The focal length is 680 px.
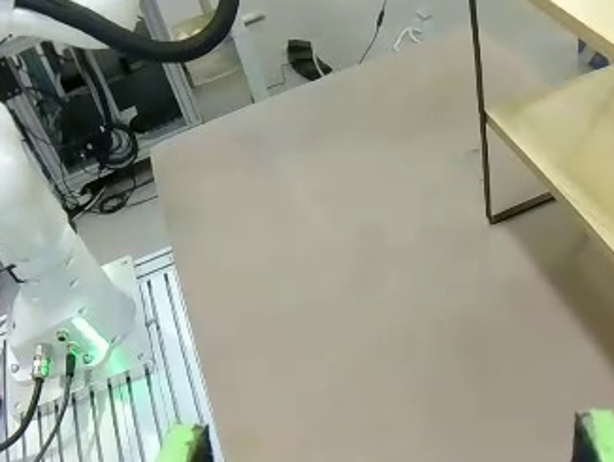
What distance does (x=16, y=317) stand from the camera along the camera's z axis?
3.078ft

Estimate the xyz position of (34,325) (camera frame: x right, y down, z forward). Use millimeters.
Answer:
(-390, 134, 915)

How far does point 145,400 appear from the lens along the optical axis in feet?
2.947

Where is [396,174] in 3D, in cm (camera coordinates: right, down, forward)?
(11.8, -7.5, 89.2)

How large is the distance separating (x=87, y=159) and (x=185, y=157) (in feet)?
4.959

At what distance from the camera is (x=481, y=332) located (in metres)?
0.684

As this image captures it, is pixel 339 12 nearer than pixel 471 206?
No

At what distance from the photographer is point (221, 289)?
0.821m

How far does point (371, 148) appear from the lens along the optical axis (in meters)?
0.944

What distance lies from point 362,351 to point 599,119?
0.343 m

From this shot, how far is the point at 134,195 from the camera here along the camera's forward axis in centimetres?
246.6

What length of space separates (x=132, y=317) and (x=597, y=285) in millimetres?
654

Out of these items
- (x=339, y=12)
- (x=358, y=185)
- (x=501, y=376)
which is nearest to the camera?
(x=501, y=376)

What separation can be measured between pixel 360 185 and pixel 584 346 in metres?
0.373

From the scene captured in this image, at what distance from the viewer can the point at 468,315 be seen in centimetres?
70.6

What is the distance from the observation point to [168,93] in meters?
2.459

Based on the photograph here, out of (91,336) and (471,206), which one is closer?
(471,206)

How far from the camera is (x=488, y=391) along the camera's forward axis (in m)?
0.634

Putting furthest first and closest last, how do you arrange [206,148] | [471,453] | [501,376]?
[206,148]
[501,376]
[471,453]

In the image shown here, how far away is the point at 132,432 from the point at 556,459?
55.4 centimetres

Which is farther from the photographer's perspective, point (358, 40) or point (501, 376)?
point (358, 40)

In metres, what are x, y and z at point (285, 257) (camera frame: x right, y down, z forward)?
(-0.027, 0.032, 0.833)

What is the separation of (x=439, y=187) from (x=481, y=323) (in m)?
0.221
